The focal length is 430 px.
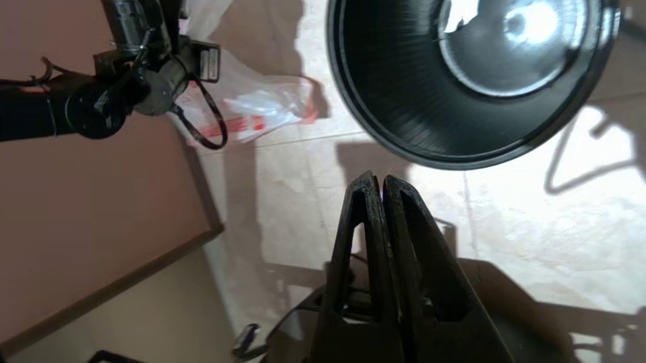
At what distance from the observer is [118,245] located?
2.887ft

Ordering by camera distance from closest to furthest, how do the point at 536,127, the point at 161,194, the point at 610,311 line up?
the point at 536,127, the point at 610,311, the point at 161,194

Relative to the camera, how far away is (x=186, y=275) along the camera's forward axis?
3.458ft

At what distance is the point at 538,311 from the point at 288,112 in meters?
0.555

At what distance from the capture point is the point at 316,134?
83.7 centimetres

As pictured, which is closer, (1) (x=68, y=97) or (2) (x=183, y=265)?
(1) (x=68, y=97)

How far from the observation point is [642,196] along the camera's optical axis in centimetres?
57.3

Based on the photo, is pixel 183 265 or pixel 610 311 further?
pixel 183 265

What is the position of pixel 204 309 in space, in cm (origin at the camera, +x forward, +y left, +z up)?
(108.7, 29.9, -32.2)

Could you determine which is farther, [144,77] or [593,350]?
[593,350]

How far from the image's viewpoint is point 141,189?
928mm

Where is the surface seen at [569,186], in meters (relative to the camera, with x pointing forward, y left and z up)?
(0.617, -0.361, -0.006)

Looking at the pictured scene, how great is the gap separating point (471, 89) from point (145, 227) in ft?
2.303

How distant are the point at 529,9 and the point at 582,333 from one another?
1.684ft

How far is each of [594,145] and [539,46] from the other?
15.7 cm

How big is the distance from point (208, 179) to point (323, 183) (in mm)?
332

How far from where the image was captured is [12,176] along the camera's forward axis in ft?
2.430

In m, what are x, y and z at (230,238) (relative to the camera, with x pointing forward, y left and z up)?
(1.084, 0.231, -0.143)

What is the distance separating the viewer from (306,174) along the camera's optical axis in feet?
2.910

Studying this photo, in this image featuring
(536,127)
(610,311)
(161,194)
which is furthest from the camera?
(161,194)

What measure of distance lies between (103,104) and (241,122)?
0.324 m

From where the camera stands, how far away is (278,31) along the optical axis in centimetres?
80.2

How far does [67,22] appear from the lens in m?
0.832
